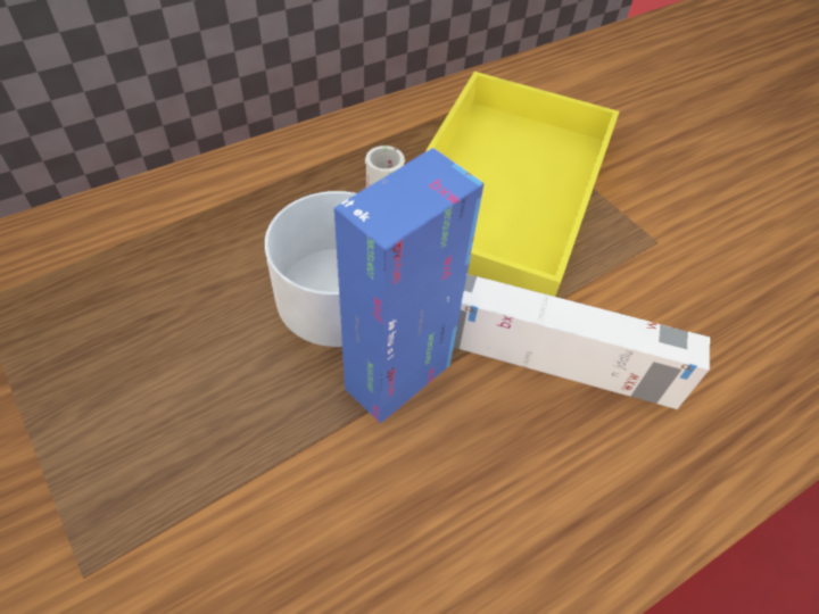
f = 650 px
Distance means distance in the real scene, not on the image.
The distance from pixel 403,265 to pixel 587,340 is 20.2 centimetres.
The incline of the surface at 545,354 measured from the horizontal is 90°.
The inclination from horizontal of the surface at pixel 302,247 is 89°.
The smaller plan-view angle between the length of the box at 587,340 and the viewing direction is 77°.
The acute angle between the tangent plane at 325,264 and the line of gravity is 90°.
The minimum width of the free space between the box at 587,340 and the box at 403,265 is 1.0 centimetres.
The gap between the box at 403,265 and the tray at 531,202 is 7.7 centimetres.
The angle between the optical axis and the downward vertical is 37°.
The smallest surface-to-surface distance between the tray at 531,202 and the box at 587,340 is 3.6 centimetres.
